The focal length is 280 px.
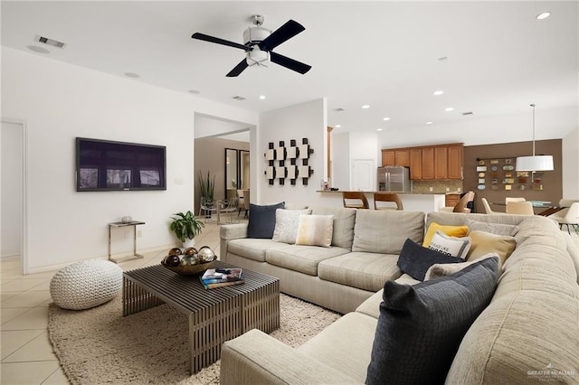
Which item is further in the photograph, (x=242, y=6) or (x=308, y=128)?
(x=308, y=128)

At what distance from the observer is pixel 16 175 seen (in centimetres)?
426

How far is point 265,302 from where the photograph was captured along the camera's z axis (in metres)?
2.08

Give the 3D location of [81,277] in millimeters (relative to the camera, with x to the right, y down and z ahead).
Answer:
(-1830, 746, 2443)

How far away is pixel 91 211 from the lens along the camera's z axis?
13.3 feet

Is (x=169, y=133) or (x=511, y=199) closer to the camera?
(x=169, y=133)

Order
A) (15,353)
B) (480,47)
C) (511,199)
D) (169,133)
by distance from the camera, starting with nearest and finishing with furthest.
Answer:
1. (15,353)
2. (480,47)
3. (169,133)
4. (511,199)

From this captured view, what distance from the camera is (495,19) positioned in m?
2.83

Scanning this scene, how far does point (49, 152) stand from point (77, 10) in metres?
1.95

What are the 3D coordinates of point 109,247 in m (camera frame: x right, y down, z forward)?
(-2.73, 0.83, 4.19)

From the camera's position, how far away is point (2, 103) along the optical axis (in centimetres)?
336

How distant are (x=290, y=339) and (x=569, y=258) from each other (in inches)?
65.5

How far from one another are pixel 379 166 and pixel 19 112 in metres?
8.37

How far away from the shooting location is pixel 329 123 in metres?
7.71

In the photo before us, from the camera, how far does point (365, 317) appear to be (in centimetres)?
148

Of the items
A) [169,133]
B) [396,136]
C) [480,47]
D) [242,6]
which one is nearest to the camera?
[242,6]

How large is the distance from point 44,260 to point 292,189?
4.12m

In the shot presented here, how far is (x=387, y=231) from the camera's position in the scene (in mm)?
2719

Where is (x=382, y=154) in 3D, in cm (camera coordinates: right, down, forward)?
(298, -123, 890)

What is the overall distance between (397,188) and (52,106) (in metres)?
7.86

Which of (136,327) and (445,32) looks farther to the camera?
(445,32)

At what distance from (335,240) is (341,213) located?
31 centimetres

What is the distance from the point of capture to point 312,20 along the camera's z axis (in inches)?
112
